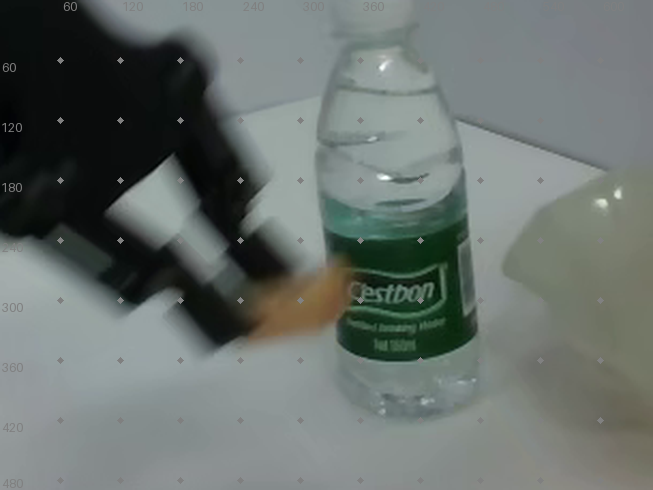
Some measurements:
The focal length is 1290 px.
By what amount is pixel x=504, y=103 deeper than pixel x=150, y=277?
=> Around 18.8 inches, I think.
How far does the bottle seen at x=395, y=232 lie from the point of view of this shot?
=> About 20.1 inches from the camera.
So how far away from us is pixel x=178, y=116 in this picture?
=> It's about 15.0 inches away.
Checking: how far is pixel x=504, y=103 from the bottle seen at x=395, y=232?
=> It comes to 14.8 inches.
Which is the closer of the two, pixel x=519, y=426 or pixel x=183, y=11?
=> Pixel x=519, y=426 is closest.
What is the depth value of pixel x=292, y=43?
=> Looks like 39.2 inches.
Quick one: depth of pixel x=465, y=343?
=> 21.3 inches or so.
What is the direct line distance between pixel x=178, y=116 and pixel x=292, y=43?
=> Estimated: 24.7 inches.
